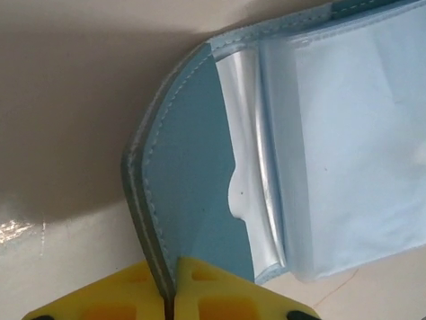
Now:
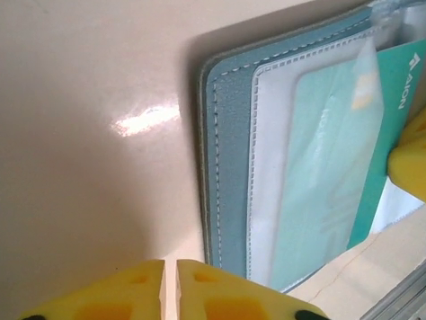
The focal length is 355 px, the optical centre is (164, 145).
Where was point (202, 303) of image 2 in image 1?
on the gripper
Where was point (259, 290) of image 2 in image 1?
on the gripper
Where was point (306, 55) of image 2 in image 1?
moved
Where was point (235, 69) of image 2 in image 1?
moved
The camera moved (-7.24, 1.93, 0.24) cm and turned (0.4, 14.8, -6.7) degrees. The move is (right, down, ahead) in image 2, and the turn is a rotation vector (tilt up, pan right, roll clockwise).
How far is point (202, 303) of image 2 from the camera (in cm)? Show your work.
Match in image 1: it moves with the camera, so can't triangulate
Estimated depth ≈ 6.7 cm
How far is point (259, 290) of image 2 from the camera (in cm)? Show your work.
Match in image 1: it moves with the camera, so can't triangulate
Estimated depth ≈ 7.1 cm
